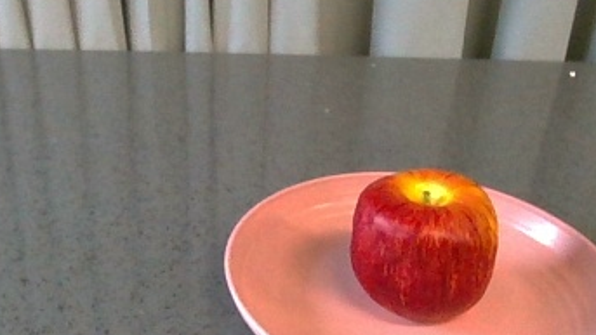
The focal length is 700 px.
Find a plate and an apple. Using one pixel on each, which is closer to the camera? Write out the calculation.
Plate: pixel (294, 301), depth ~ 35.2 cm
Apple: pixel (424, 243), depth ~ 30.2 cm
Depths: 30.2 < 35.2
Closer: apple
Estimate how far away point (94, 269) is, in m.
0.384
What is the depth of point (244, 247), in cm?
36.1
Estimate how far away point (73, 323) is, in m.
0.343
